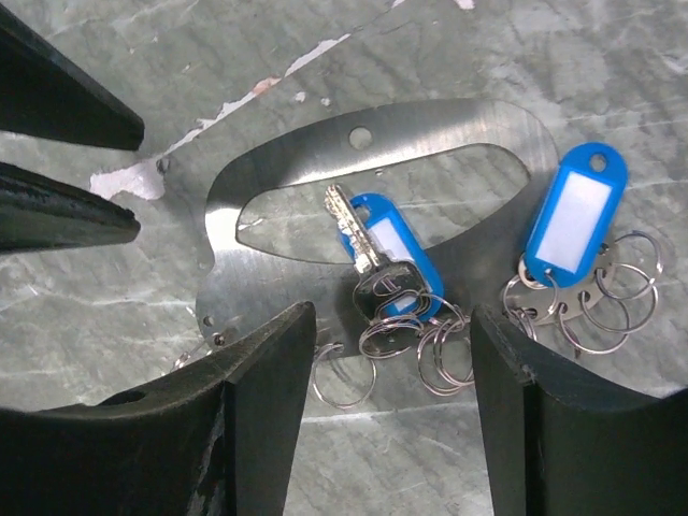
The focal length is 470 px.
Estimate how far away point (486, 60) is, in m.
0.147
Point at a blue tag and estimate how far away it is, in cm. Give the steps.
Pixel: (574, 219)
Endpoints: (546, 285), (606, 145)
Span in the image = sqrt((606 - 546)**2 + (285 - 145)**2) = 152 px
True span ~ 4.9 cm
Depth = focal length * true span / span in the image = 470 * 4.9 / 152 = 15.2 cm
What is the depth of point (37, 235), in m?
0.103
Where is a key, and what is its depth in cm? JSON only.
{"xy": [390, 282], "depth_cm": 16.4}
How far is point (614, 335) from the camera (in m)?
0.164
